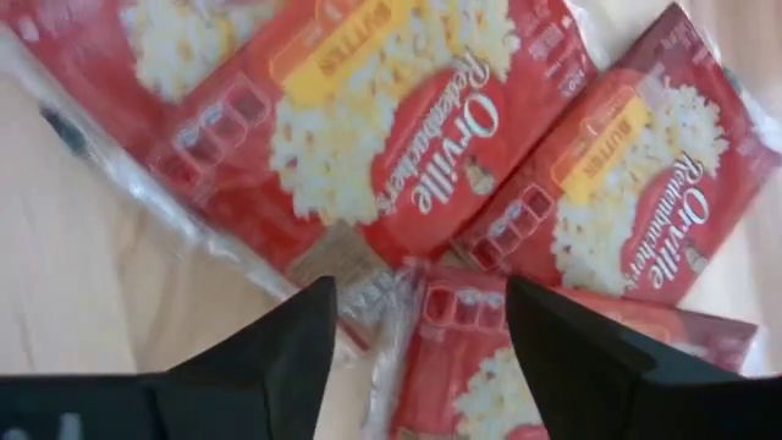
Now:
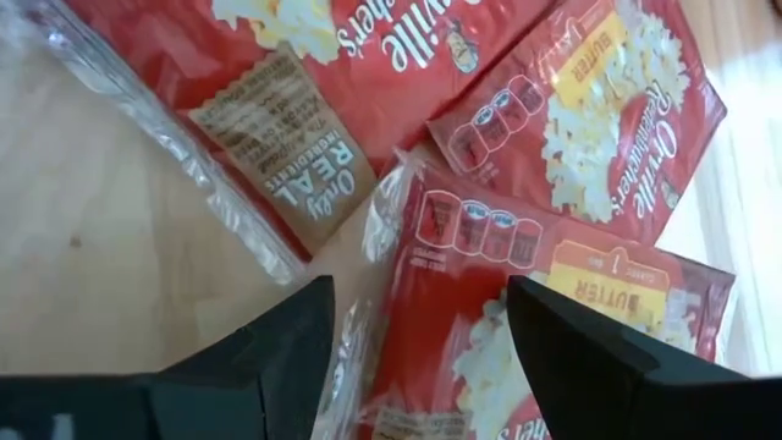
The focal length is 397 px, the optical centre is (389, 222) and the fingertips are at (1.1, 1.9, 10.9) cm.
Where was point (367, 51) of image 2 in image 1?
[399, 205]
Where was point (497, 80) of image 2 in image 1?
[510, 193]
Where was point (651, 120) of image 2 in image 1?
[677, 191]
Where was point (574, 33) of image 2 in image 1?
[589, 131]
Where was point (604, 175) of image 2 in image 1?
[616, 256]
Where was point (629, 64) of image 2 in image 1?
[653, 143]
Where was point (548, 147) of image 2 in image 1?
[556, 243]
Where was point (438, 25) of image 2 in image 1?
[457, 164]
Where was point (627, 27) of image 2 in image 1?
[651, 108]
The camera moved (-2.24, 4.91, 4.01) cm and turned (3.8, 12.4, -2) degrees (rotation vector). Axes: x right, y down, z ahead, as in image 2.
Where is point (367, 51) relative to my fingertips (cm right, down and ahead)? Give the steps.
Same point in image 1: (399, 205)
Lens distortion: small
Corrected for the turn = (399, 205) rotated by (-3.8, -12.4, 2) degrees = (312, 230)
Shift in y = 230 - 51 = 179 px
Pixels from centre = 230 - 222 = 8 px
Depth = (focal length × move down - pixels from centre × move ahead) / shift = (397 × 4.91 - 8 × 4.01) / 179 = (1949.27 - 32.08) / 179 = 1917.19 / 179 = 10.7 cm
Right of the camera = (x - centre x) × depth / focal length = (367 - 389) × 10.7 / 397 = -0.6 cm
Down from the camera = (y - centre y) × depth / focal length = (51 - 222) × 10.7 / 397 = -4.6 cm
Offset = (right, down, depth) - fingertips = (-0.6, -4.6, 10.7) - (1.1, 1.9, 10.9) = (-1.7, -6.5, -0.2) cm
Between the fingers? no
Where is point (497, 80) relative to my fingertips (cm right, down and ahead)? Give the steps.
Same point in image 1: (510, 193)
Lens distortion: small
Corrected for the turn = (510, 193) rotated by (-3.8, -12.4, 2) degrees = (421, 223)
Shift in y = 223 - 80 = 143 px
Pixels from centre = 223 - 222 = 1 px
Depth = (focal length × move down - pixels from centre × move ahead) / shift = (397 × 4.91 - 1 × 4.01) / 143 = (1949.27 - 4.01) / 143 = 1945.26 / 143 = 13.6 cm
Right of the camera = (x - centre x) × depth / focal length = (497 - 389) × 13.6 / 397 = 3.7 cm
Down from the camera = (y - centre y) × depth / focal length = (80 - 222) × 13.6 / 397 = -4.9 cm
Offset = (right, down, depth) - fingertips = (3.7, -4.9, 13.6) - (1.1, 1.9, 10.9) = (2.6, -6.8, 2.7) cm
Between the fingers? no
